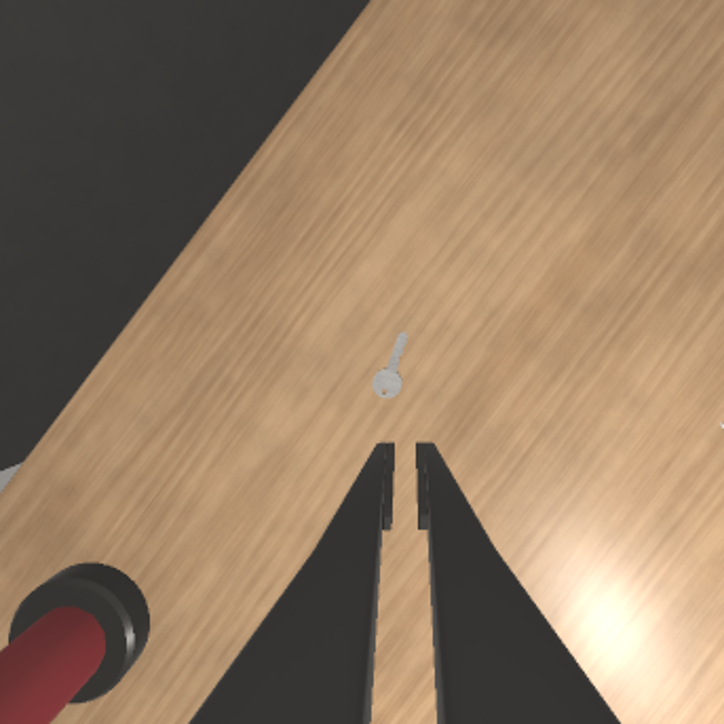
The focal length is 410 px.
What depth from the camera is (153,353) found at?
1.100 ft

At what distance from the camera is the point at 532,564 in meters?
0.31

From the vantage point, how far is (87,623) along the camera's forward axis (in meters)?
0.34

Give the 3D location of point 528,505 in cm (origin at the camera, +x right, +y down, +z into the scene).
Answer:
(12.8, 10.1, 30.7)

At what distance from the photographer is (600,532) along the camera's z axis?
0.30 metres

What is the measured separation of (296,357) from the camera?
0.32 metres

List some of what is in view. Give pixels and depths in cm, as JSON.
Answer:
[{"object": "key", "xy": [391, 374], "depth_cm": 30.5}]

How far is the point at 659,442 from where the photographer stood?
0.931ft

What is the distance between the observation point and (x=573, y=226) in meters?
0.27

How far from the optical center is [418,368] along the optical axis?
0.30 metres
